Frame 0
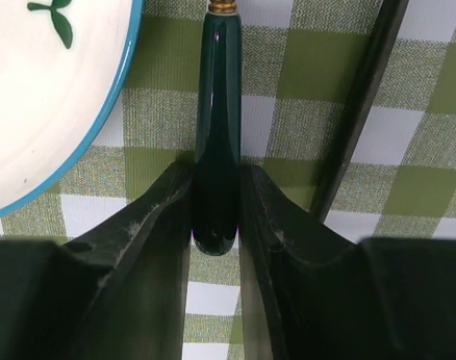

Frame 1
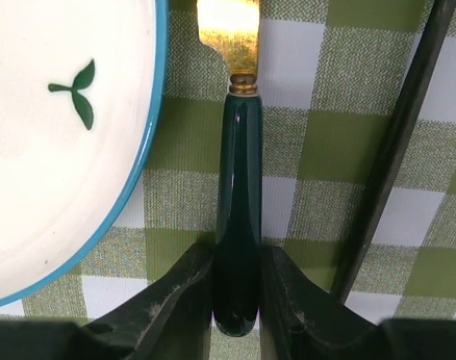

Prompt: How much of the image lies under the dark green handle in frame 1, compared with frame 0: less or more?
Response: Less.

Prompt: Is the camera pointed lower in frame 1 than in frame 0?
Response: No.

